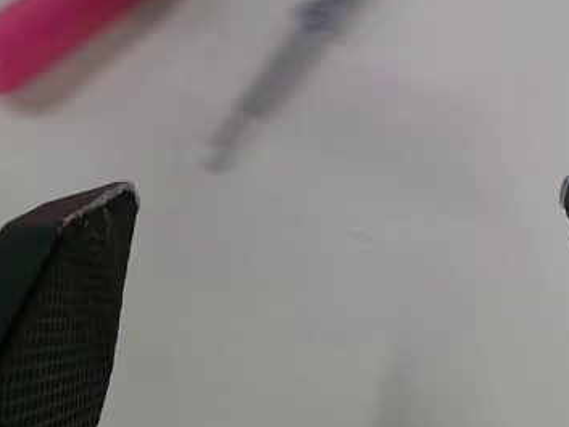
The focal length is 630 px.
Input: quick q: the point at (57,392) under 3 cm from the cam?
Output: no
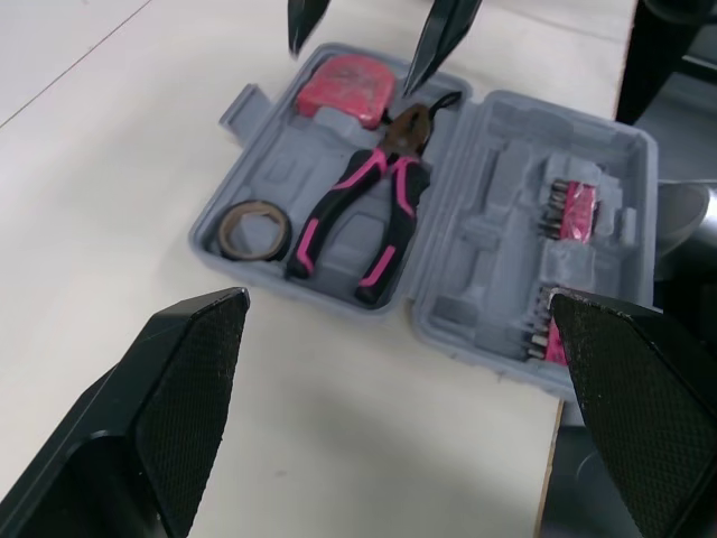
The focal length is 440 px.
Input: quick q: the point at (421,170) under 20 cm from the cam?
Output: no
